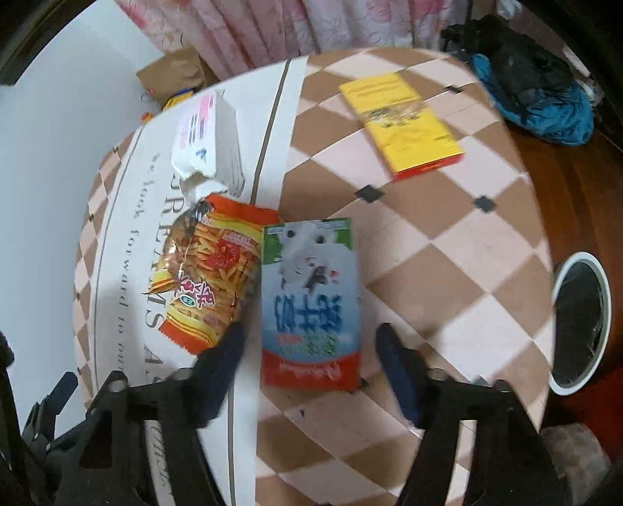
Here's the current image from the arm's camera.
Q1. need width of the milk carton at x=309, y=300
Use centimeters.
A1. about 5.3 centimeters

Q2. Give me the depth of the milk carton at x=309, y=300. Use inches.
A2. about 4.8 inches

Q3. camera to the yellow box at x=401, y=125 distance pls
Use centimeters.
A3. about 14.5 centimeters

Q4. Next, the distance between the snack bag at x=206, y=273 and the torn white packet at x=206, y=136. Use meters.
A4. about 0.108 meters

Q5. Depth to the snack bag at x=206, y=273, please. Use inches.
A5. about 6.3 inches

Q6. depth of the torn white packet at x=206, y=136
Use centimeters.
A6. about 15.9 centimeters

